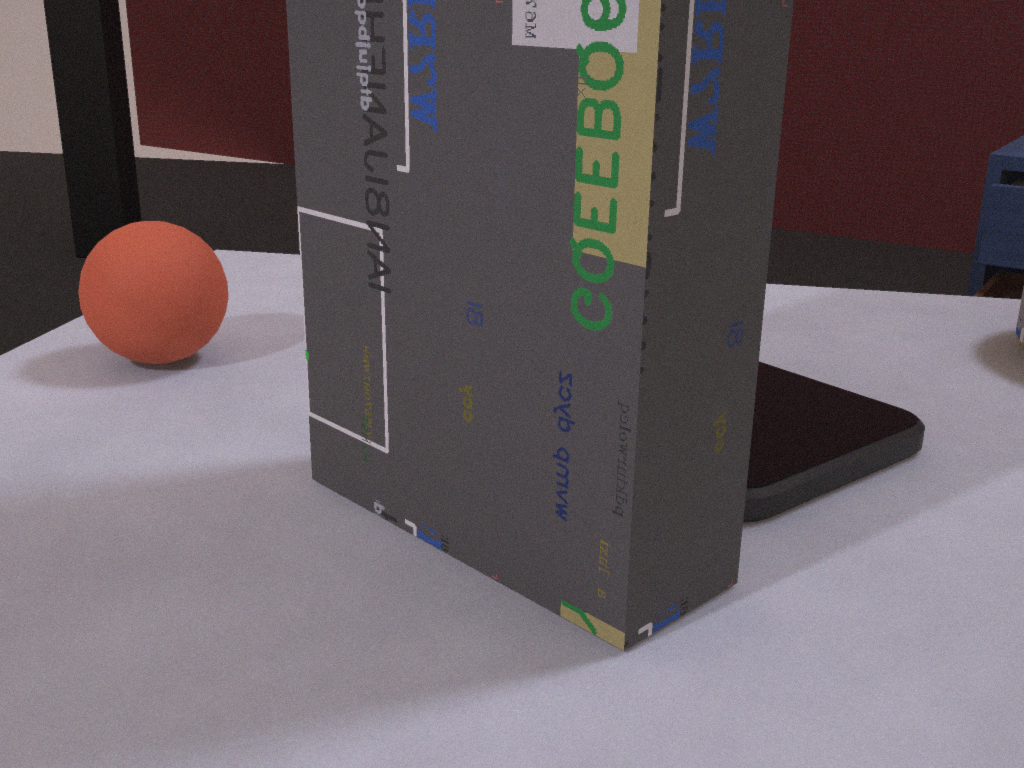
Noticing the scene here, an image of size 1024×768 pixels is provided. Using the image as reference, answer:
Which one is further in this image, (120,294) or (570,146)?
(120,294)

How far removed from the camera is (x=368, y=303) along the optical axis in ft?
0.723

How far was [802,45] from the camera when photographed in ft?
11.149

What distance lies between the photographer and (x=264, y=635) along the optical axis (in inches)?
7.61

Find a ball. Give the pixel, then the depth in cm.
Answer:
(153,292), 30.6 cm

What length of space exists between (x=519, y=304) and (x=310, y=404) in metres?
0.077

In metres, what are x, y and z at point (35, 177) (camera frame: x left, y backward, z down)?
(1.913, -4.347, -0.829)

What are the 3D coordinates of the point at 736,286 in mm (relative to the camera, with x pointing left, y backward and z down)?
(-38, -184, -17)

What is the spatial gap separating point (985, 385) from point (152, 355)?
0.246 metres

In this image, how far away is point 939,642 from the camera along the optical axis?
19.4cm

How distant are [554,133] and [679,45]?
2.5cm

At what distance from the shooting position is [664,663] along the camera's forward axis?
187mm

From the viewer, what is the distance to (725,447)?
195 millimetres

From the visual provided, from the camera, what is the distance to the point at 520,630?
0.643 ft

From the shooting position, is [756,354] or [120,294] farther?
[120,294]

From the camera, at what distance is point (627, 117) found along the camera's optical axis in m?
0.161

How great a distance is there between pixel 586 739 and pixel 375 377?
0.294 feet
